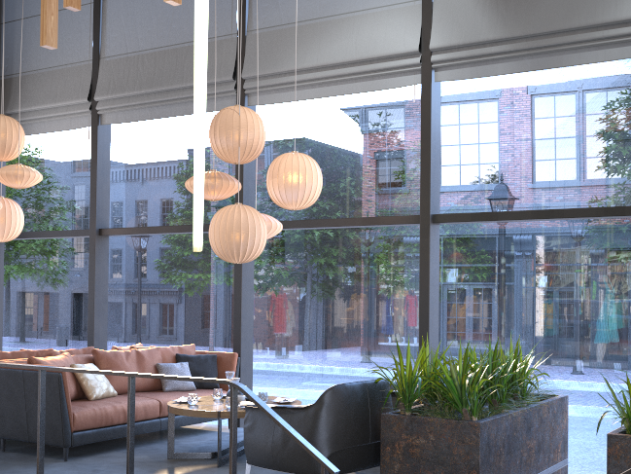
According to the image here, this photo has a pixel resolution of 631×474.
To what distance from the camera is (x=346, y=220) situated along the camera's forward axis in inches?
317

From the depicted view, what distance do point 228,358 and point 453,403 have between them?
3553 millimetres

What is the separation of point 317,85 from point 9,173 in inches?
128

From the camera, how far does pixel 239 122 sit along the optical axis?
7035 millimetres

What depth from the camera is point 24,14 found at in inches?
422

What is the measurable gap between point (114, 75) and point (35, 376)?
409cm

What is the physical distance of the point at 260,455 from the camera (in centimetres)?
570

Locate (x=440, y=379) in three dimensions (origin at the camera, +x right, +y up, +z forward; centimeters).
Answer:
(84, -95, 573)

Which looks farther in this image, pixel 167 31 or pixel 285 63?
pixel 167 31

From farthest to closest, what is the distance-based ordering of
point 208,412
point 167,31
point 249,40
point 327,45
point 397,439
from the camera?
point 167,31
point 249,40
point 327,45
point 208,412
point 397,439

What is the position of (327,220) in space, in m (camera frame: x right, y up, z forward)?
(0.11, 0.15, 8.15)

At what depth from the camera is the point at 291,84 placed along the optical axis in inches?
332

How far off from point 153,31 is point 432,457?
6.01m

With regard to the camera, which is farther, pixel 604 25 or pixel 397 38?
pixel 397 38

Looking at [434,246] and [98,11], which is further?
[98,11]

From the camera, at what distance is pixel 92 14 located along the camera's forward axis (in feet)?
33.0

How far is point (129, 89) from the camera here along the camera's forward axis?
9.55 m

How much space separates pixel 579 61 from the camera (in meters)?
6.90

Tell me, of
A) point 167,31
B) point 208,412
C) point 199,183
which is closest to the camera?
point 199,183

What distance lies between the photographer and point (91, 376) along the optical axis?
24.4 ft

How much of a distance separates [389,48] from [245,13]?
1773 millimetres

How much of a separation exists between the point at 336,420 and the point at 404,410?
1.51ft

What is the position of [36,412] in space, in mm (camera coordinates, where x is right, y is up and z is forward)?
(-2193, -1381, 6859)
